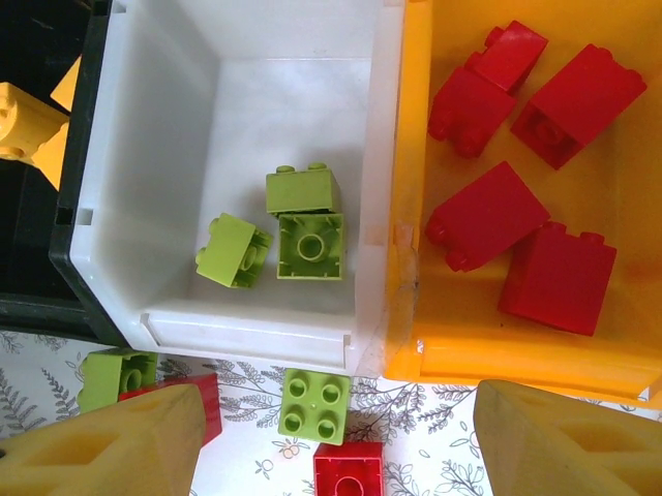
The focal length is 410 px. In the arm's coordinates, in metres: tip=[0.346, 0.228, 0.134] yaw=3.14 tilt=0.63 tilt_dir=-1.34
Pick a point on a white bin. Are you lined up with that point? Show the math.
White bin: at (248, 326)
Going straight down, the gripper lands at: (367, 364)
Offset right in the image ≈ -0.052 m
Offset up in the image ≈ 0.016 m
Image right, in the arm's axes = (cos(yaw), sin(yaw)) = (cos(3.14), sin(3.14)) = (-1.000, 0.002)
Image up, in the arm's axes = (-sin(yaw), cos(yaw)) = (-0.002, -1.000)
Move = offset right × image right + offset up × image up = -0.052 × (-1.000, 0.002) + 0.016 × (-0.002, -1.000) = (0.052, -0.016) m
Target = tip + move = (0.346, 0.228) + (0.052, -0.016) = (0.398, 0.212) m
Length of the move = √(0.052² + (-0.016)²) = 0.054 m
Lined up (within 0.02 m)? 0.054 ≥ 0.02, so no
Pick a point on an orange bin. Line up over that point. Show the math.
Orange bin: at (414, 207)
Going straight down, the gripper lands at: (367, 364)
Offset right in the image ≈ 0.020 m
Offset up in the image ≈ 0.055 m
Image right, in the arm's axes = (cos(yaw), sin(yaw)) = (cos(3.14), sin(3.14)) = (-1.000, 0.002)
Image up, in the arm's axes = (-sin(yaw), cos(yaw)) = (-0.002, -1.000)
Move = offset right × image right + offset up × image up = 0.020 × (-1.000, 0.002) + 0.055 × (-0.002, -1.000) = (-0.020, -0.055) m
Target = tip + move = (0.346, 0.228) + (-0.020, -0.055) = (0.326, 0.173) m
Length of the move = √((-0.020)² + (-0.055)²) = 0.059 m
Lined up before the move (within 0.02 m)? 0.059 ≥ 0.02, so no
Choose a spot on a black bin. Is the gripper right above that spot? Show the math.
Black bin: at (41, 207)
Going straight down, the gripper lands at: (367, 364)
Offset right in the image ≈ -0.202 m
Offset up in the image ≈ 0.090 m
Image right, in the arm's axes = (cos(yaw), sin(yaw)) = (cos(3.14), sin(3.14)) = (-1.000, 0.002)
Image up, in the arm's axes = (-sin(yaw), cos(yaw)) = (-0.002, -1.000)
Move = offset right × image right + offset up × image up = -0.202 × (-1.000, 0.002) + 0.090 × (-0.002, -1.000) = (0.202, -0.090) m
Target = tip + move = (0.346, 0.228) + (0.202, -0.090) = (0.548, 0.138) m
Length of the move = √(0.202² + (-0.090)²) = 0.221 m
Lined up (within 0.02 m)? 0.221 ≥ 0.02, so no
